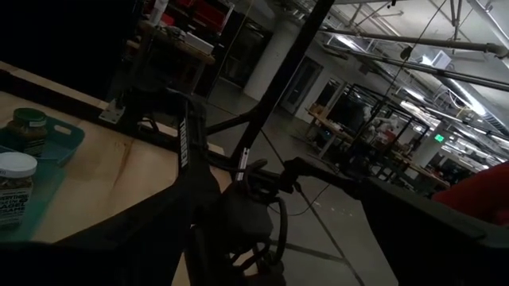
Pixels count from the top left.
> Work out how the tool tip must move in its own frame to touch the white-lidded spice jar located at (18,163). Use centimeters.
33.7 cm to the left; 8.7 cm down; 22.2 cm forward
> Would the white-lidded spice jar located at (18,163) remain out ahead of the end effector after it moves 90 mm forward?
Yes
